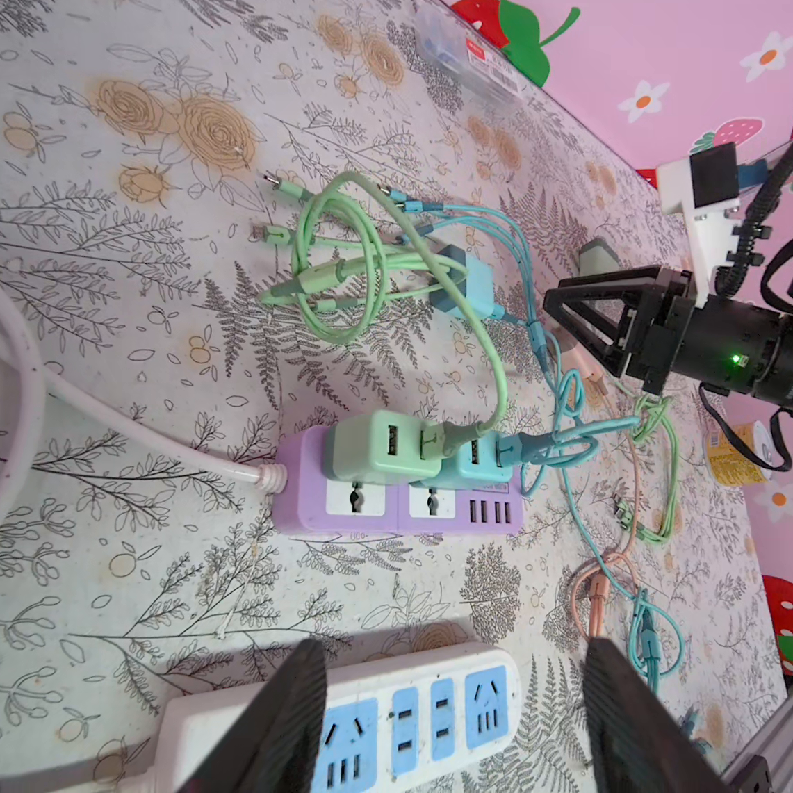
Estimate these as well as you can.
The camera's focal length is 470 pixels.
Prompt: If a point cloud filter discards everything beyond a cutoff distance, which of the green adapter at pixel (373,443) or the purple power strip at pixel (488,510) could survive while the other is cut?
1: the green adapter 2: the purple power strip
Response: 1

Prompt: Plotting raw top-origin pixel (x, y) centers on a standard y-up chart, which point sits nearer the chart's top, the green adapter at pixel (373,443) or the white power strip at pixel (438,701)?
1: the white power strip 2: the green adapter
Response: 1

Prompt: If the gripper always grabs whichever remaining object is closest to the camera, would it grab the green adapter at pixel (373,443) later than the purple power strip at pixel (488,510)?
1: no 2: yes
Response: 1

